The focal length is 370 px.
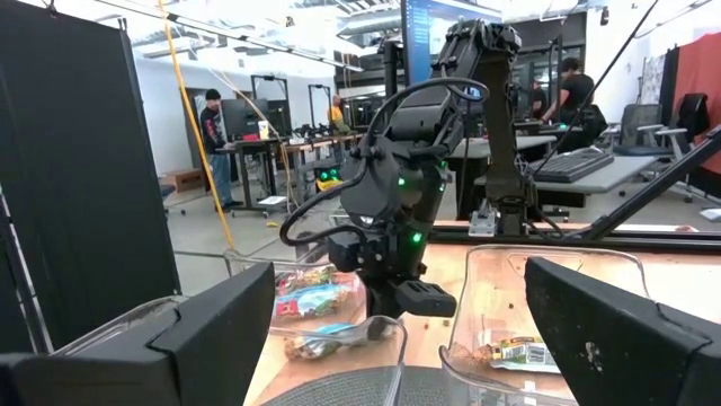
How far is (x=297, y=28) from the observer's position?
4819mm

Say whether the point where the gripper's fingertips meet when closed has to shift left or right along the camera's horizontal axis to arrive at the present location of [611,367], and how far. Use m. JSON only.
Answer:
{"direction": "right", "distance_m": 0.040}

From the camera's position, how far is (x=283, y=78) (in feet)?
15.658

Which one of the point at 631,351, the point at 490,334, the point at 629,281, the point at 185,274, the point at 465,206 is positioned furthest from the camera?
the point at 185,274

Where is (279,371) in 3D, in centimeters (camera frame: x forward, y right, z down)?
(40.2, -9.2, 18.1)

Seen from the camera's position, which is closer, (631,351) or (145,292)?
(631,351)

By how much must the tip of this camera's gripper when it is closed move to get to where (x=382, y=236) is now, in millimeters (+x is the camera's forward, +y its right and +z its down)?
(263, 9, 10)

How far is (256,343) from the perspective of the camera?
0.301 feet

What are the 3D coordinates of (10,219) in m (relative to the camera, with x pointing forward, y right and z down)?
(1.576, -1.538, 0.053)

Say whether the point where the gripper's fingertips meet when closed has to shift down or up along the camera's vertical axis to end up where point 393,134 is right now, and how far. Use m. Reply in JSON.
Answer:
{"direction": "up", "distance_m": 0.099}

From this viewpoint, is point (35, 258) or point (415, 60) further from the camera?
point (35, 258)

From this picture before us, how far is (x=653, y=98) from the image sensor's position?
390.0cm

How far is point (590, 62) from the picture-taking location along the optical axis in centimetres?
480.9

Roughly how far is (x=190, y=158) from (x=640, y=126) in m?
5.753

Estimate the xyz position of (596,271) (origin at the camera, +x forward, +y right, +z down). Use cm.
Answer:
(57.4, 36.9, 10.1)

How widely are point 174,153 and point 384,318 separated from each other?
18.516 feet

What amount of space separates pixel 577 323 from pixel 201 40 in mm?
5700

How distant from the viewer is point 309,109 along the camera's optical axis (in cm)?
514.3

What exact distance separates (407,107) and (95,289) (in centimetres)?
212.9

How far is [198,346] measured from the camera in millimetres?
67

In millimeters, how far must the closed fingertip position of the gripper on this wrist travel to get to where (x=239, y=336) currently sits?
48

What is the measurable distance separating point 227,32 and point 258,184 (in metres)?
1.967

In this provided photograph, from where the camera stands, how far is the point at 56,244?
68.23 inches

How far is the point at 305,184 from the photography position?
4351 mm

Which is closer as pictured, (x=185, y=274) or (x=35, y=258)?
(x=35, y=258)

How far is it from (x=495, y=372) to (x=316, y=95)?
16.427 feet

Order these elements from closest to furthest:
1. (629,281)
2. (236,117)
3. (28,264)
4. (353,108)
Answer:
(629,281) < (28,264) < (236,117) < (353,108)
